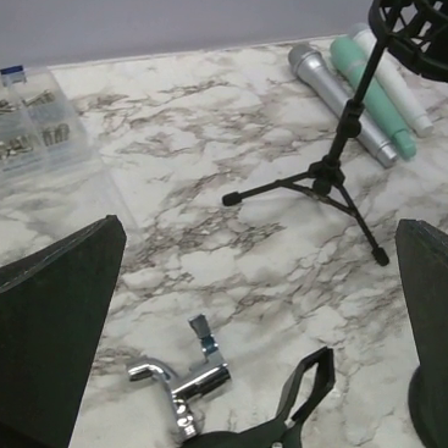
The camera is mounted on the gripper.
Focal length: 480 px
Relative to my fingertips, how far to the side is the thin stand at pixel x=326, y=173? 5.5 centimeters to the right.
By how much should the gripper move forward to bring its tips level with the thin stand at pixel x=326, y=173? 25.9 centimeters.
